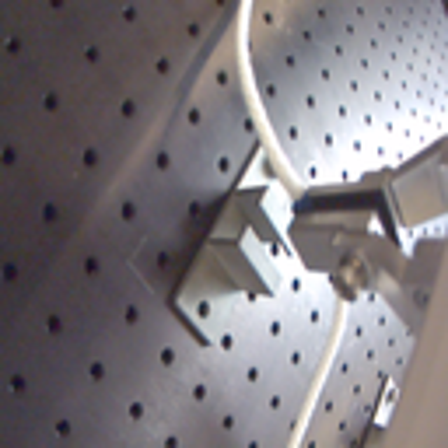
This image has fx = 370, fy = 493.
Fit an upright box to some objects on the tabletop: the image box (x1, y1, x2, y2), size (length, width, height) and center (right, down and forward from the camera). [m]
- gray metal bracket: [175, 150, 294, 343], [0.079, 0.035, 0.029], [0.013, 0.009, 0.179] m

